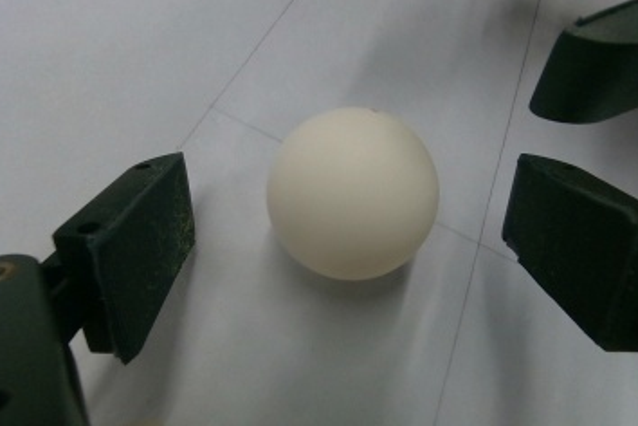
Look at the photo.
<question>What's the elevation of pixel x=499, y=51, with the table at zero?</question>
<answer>0.000 m.</answer>
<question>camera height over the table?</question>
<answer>0.101 m.</answer>
